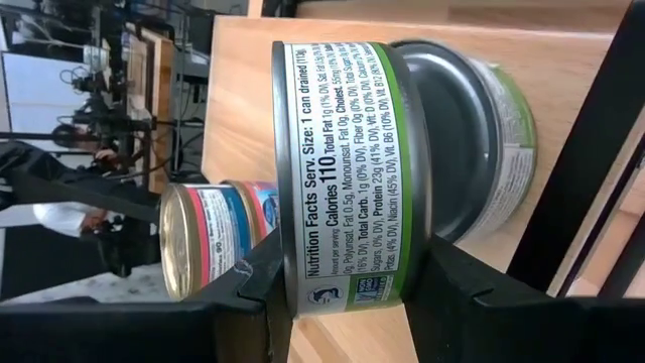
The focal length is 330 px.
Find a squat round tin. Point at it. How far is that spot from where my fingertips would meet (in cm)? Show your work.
Where the fingertips would meet: at (352, 236), depth ≈ 10.9 cm
Squat round tin: at (353, 150), depth ≈ 7.3 cm
Ahead = object depth - fingertip depth = 7.3 - 10.9 = -3.6 cm
Right of the fingertips ≈ -0.3 cm
Down from the fingertips ≈ -2.5 cm
Straight-line distance = √(ahead² + right² + down²) = √((-3.6)² + (-0.3)² + (-2.5)²) = 4.4 cm
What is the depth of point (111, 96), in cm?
183.4
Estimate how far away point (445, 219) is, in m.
0.114
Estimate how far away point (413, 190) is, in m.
0.074
